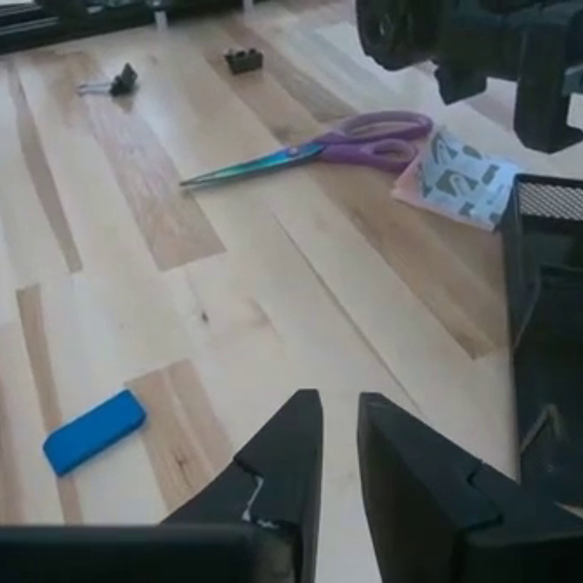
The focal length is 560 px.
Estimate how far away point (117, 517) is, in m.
0.254
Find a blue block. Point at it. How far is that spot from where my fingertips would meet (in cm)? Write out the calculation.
Where the fingertips would meet: at (341, 412), depth ≈ 10.9 cm
Blue block: at (108, 422), depth ≈ 28.1 cm
Ahead = object depth − fingertip depth = 28.1 − 10.9 = 17.2 cm
Right of the fingertips ≈ -10.0 cm
Down from the fingertips ≈ 3.5 cm
Straight-line distance = √(ahead² + right² + down²) = √(17.2² + (-10.0)² + 3.5²) = 20.2 cm
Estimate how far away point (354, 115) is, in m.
0.490
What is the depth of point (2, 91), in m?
0.541
